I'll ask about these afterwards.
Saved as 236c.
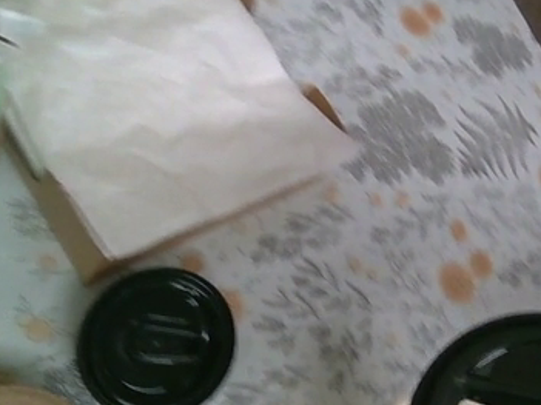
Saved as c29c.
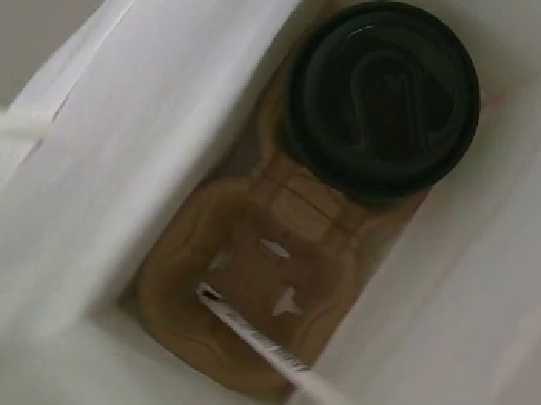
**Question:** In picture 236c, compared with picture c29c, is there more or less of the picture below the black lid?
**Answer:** less

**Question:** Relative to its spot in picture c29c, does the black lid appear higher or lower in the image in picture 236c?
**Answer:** lower

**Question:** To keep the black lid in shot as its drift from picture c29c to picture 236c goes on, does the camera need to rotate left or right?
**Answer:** left

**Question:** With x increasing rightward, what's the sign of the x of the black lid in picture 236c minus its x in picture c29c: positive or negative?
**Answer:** negative

